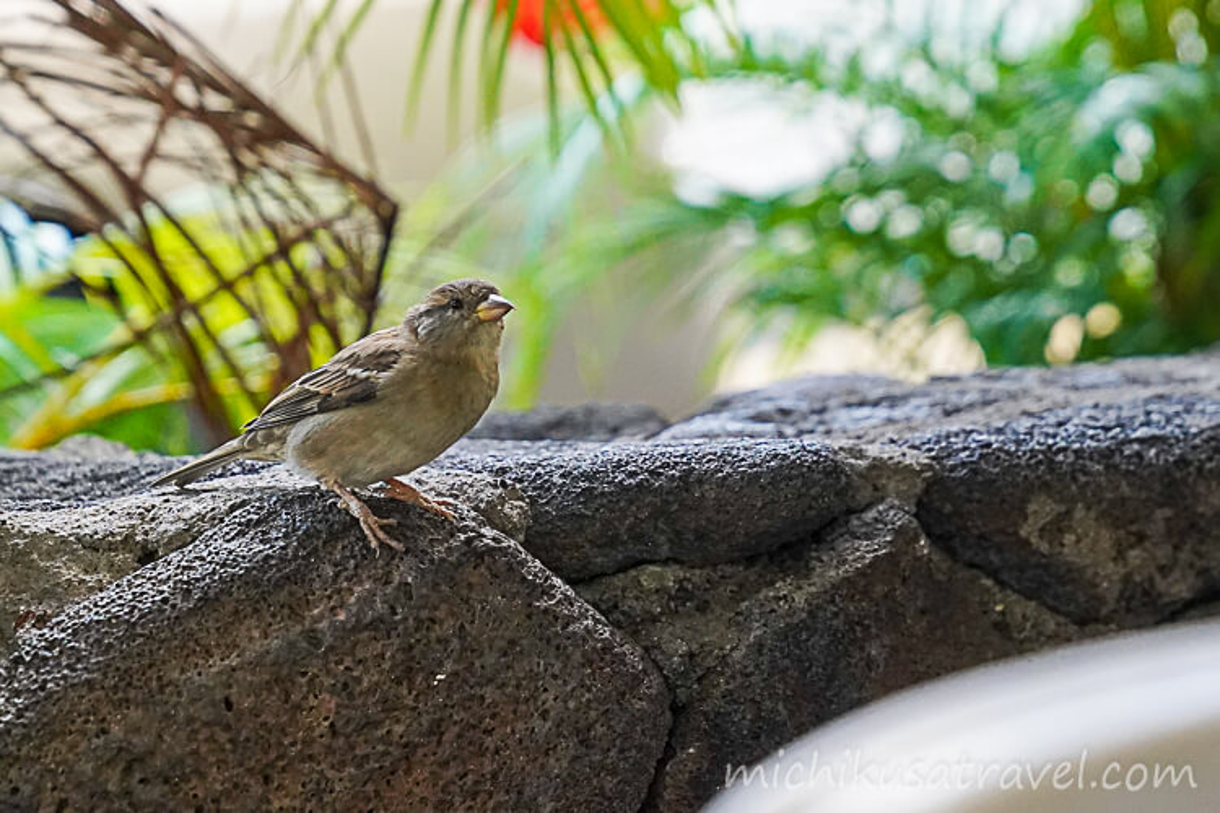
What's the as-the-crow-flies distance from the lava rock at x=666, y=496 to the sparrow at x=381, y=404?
11.9 centimetres
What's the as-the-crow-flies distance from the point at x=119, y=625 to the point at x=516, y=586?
13.2 centimetres
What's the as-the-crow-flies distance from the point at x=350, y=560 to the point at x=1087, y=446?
30.8 centimetres
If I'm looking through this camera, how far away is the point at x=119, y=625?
65.3 centimetres
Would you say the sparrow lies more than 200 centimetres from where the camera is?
No
